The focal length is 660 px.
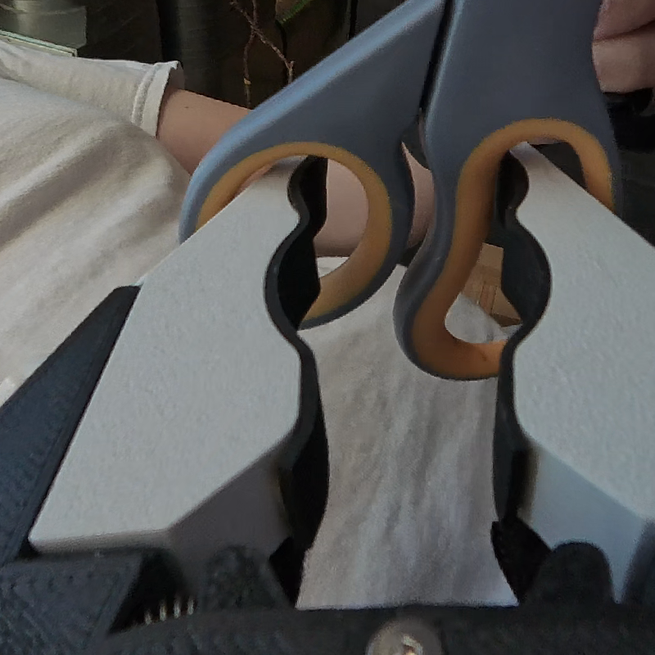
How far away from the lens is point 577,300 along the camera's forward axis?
0.285ft

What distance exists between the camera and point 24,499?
0.246 feet

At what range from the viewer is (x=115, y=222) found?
29.6cm

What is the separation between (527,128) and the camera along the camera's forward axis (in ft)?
0.33

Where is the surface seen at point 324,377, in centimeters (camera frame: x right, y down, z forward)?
(0.1, 1.8, 28.4)

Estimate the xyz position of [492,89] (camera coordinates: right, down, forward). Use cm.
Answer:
(2.6, -3.8, 9.8)

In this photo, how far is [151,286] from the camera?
0.10 meters

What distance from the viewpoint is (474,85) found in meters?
0.10

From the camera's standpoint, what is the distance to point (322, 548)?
248 mm

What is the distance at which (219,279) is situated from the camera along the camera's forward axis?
0.321ft

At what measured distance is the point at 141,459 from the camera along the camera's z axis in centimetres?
7.7
